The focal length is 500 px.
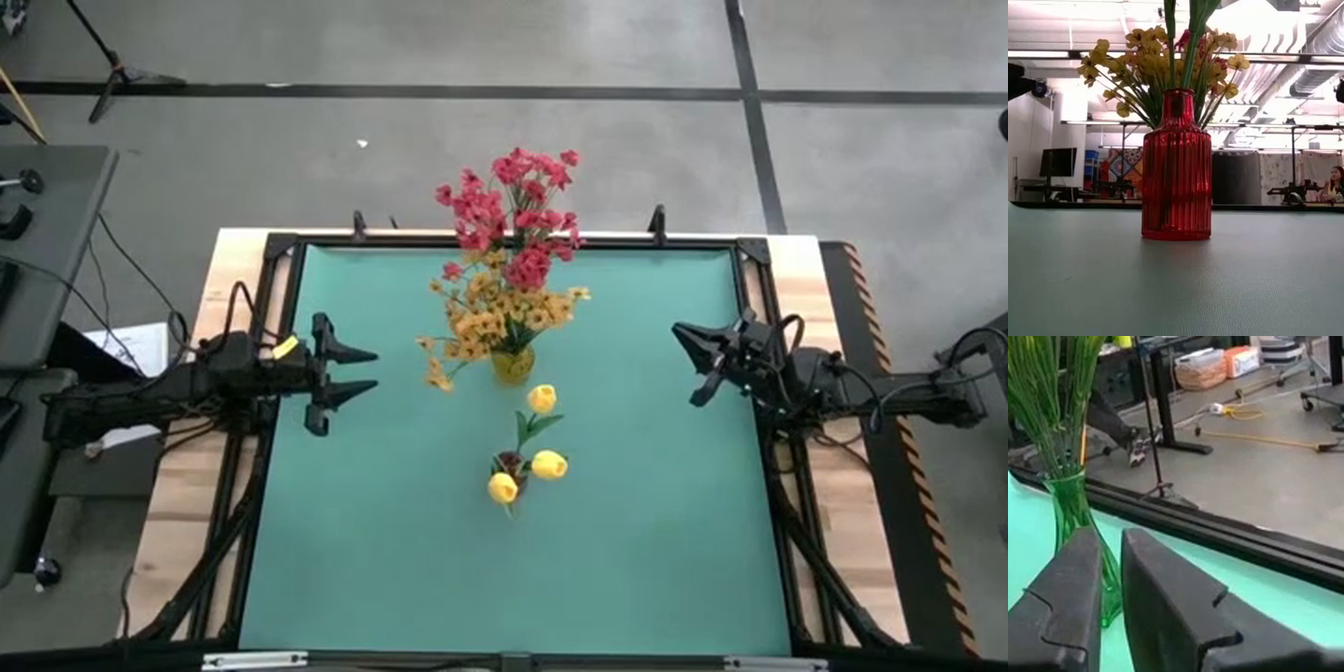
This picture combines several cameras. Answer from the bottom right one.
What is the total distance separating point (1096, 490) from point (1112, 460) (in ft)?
9.221

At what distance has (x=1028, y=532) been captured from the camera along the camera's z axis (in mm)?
585

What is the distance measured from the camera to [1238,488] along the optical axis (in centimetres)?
278.0

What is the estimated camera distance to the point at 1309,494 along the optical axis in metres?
2.619

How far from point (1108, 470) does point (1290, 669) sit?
322.0cm

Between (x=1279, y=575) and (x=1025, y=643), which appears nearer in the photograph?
(x=1025, y=643)

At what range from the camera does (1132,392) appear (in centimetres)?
376.5

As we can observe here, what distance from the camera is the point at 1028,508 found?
652 mm

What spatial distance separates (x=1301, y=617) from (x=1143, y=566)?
33.2 cm

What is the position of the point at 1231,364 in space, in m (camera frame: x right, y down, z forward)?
(0.491, -1.284, 4.743)

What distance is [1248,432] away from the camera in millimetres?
3606

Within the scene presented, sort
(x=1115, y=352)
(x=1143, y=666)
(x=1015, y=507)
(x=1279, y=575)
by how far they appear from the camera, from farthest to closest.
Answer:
(x=1115, y=352), (x=1015, y=507), (x=1279, y=575), (x=1143, y=666)

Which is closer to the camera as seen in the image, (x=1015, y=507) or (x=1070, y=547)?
(x=1070, y=547)

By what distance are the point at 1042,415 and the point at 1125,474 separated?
279.0cm

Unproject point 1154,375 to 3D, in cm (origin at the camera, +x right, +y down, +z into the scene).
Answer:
(-15.2, -86.6, 338.7)

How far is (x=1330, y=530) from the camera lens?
7.467 ft

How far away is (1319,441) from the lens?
3238 mm

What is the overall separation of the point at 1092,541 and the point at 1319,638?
1.017 ft

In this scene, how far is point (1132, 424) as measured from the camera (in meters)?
3.611

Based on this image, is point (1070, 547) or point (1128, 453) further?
point (1128, 453)

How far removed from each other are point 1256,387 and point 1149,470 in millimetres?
1867

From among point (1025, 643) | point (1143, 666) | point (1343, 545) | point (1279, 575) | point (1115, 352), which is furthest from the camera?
point (1115, 352)

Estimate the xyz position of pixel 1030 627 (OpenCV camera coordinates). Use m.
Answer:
(-0.019, 0.016, 0.063)
